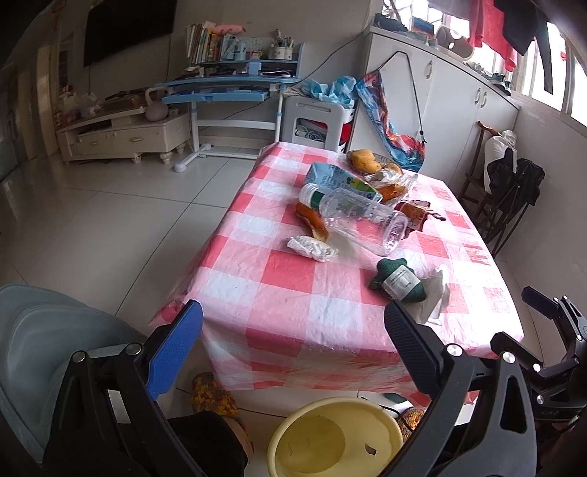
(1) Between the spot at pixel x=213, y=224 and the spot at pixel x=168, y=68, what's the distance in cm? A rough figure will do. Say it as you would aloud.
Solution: One hundred thirty-nine centimetres
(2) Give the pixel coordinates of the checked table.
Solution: x=293, y=278
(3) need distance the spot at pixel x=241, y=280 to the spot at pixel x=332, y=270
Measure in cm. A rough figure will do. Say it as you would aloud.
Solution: Eleven centimetres
